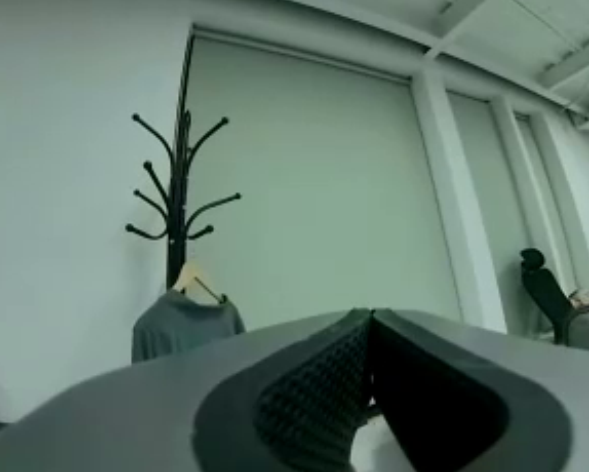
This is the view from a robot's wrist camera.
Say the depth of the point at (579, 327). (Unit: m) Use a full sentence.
The estimated depth of the point at (579, 327) from the camera is 0.09 metres.
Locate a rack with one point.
(179, 200)
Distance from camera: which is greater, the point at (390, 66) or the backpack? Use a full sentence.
The camera can't see the backpack from here.
